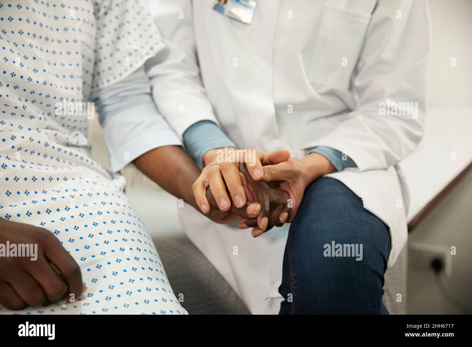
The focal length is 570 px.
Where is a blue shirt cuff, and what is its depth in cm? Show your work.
Location: (204, 139)
Edges: (184, 146), (225, 133)
Span in pixels = √((225 − 184)² + (146 − 133)²) = 43 px
Real span ≈ 8.3 cm
Depth = focal length × real span ÷ span in pixels = 570 × 8.3 ÷ 43 = 110.0 cm
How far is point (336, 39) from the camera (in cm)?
109.4
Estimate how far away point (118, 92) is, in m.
1.146
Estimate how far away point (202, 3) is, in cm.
113.2
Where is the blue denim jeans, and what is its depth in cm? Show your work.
Location: (331, 257)
Edges: (332, 313), (337, 180)
Span in pixels = √((337 − 332)² + (313 − 180)²) = 133 px
Real span ≈ 21.4 cm
Depth = focal length × real span ÷ span in pixels = 570 × 21.4 ÷ 133 = 91.7 cm
